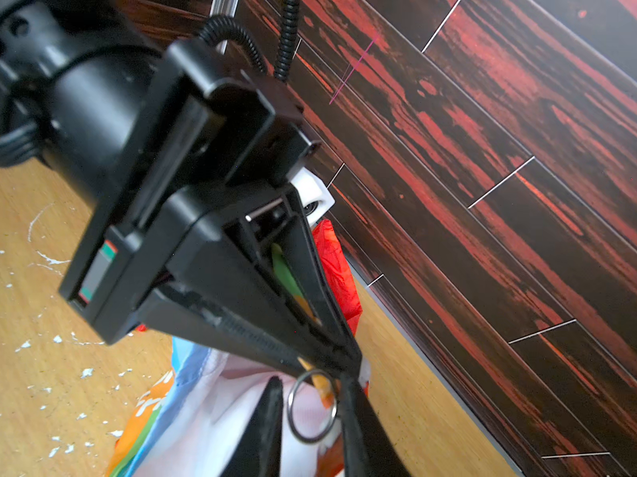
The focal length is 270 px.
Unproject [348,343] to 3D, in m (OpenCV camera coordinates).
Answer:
(0.012, 0.040, 0.111)

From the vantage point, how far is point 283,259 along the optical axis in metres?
0.121

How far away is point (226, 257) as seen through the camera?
0.235 feet

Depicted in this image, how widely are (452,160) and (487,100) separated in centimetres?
9.2

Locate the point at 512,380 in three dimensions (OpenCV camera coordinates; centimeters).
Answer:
(37.4, 25.7, 53.4)

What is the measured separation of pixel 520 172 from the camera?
415 millimetres

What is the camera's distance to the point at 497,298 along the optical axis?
49.5 cm

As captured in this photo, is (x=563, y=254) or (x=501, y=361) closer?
(x=563, y=254)

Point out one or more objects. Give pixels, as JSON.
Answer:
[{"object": "metal ring", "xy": [293, 406]}]

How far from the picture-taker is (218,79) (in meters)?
0.060

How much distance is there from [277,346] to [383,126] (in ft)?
1.635

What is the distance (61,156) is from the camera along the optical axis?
82 millimetres

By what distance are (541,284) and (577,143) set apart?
8.12 inches

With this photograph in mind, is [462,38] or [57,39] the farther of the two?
[462,38]

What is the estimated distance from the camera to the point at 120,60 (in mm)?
84

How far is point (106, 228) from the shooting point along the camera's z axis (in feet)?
0.253

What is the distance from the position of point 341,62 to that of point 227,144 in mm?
533
